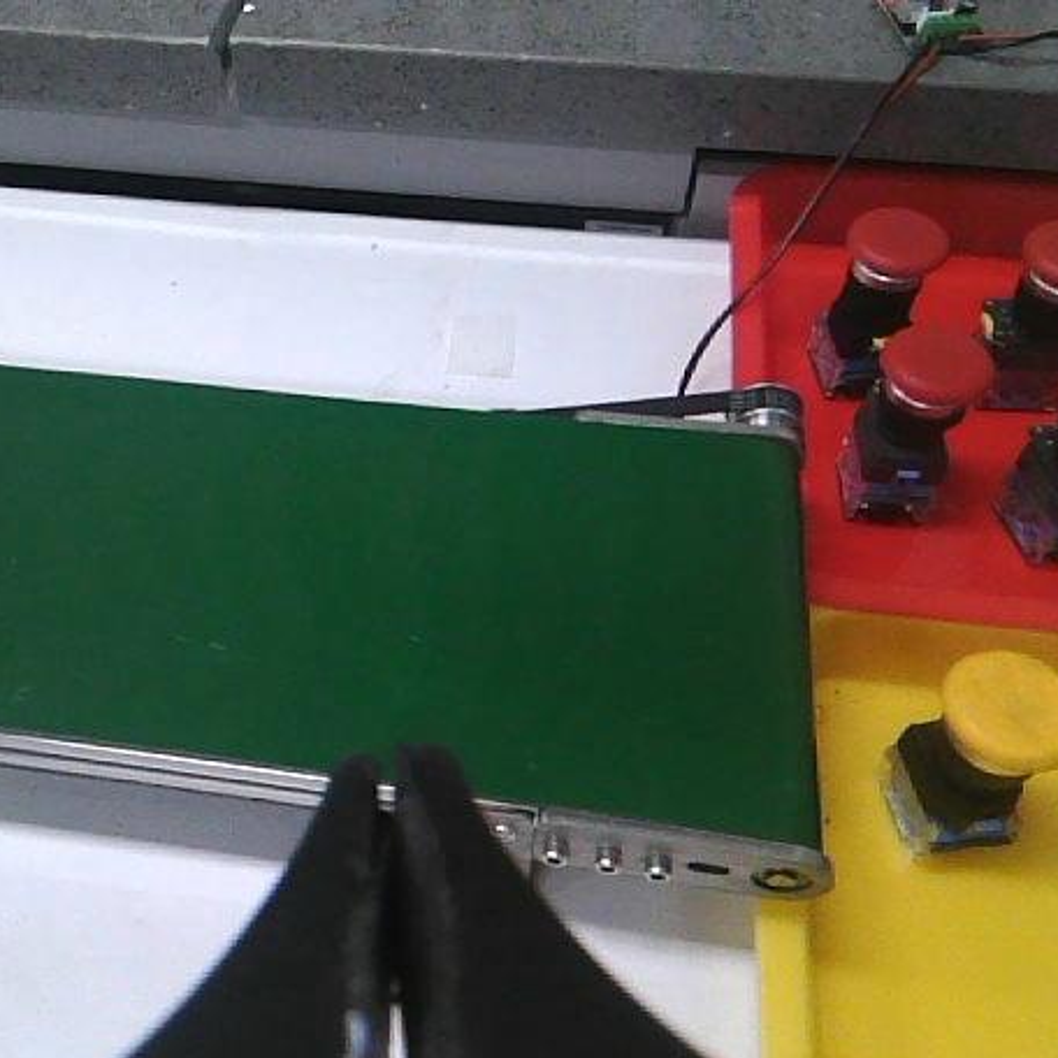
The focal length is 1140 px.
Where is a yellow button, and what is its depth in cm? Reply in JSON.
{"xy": [1017, 720], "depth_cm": 32.1}
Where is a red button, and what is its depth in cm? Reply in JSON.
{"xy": [896, 242], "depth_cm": 44.4}
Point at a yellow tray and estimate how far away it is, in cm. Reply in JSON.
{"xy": [959, 980], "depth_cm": 35.2}
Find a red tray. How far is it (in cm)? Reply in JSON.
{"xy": [954, 567], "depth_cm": 44.2}
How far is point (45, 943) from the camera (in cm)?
37.3
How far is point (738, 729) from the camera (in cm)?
33.2
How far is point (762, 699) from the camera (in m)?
0.338
